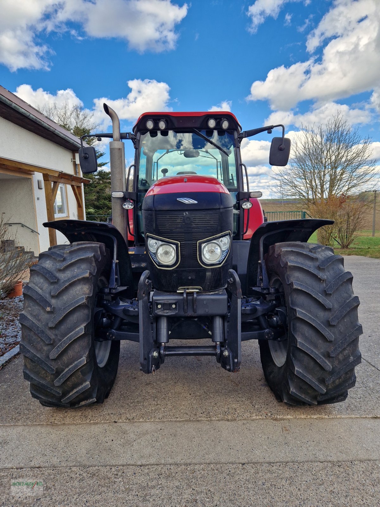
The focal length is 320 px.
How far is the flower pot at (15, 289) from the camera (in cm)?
597.7
